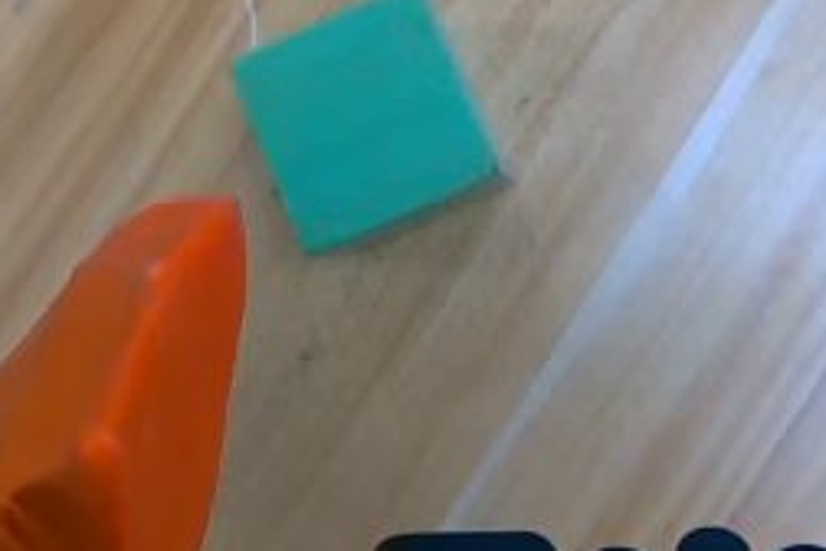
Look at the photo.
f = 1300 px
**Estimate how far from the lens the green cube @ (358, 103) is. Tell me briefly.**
9.6 inches, roughly.

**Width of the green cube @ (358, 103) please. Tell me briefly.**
1.6 inches wide.

